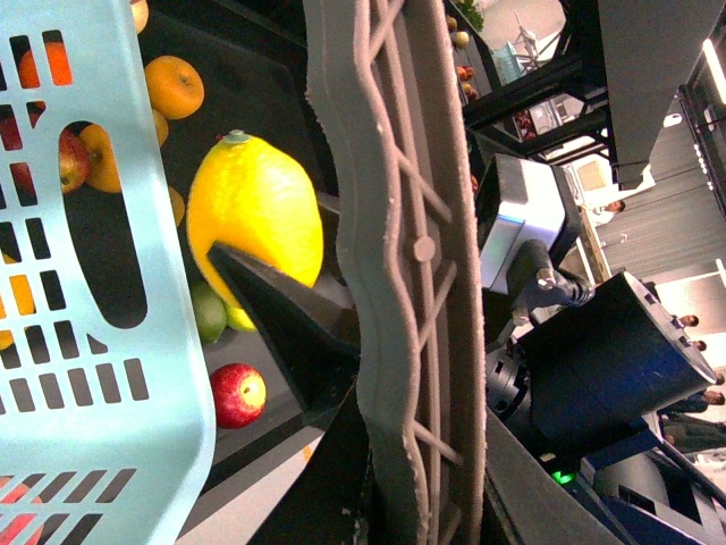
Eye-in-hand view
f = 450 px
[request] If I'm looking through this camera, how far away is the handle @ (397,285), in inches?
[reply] The camera is separated from the handle @ (397,285) by 2.4 inches.
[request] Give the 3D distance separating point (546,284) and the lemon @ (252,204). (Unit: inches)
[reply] As the crow flies, point (546,284) to the lemon @ (252,204) is 4.0 inches.
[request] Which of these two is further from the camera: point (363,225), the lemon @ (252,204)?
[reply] Between point (363,225) and the lemon @ (252,204), the more distant from the lens is the lemon @ (252,204).
